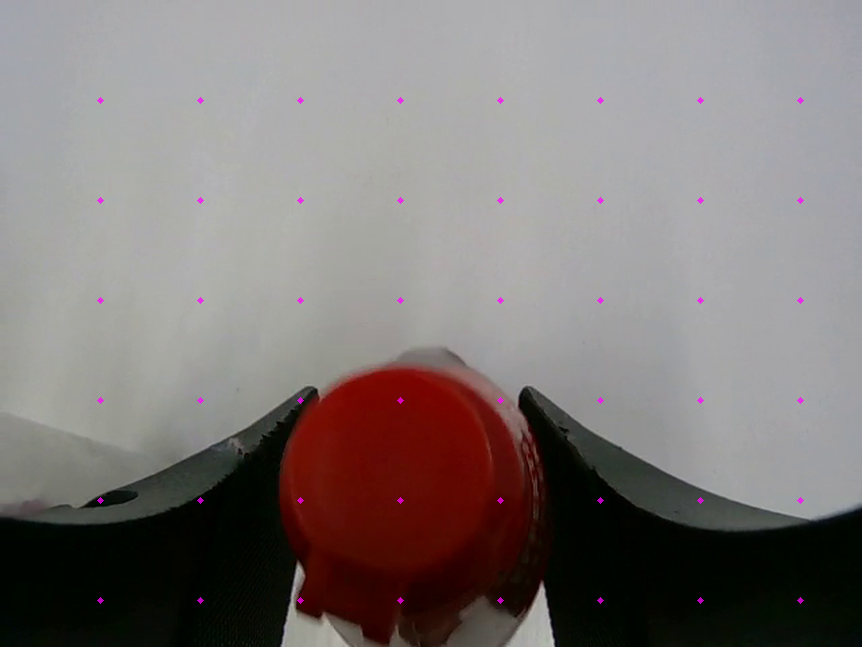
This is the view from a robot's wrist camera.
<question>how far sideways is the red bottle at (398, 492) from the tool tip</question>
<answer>left: 0.001 m</answer>
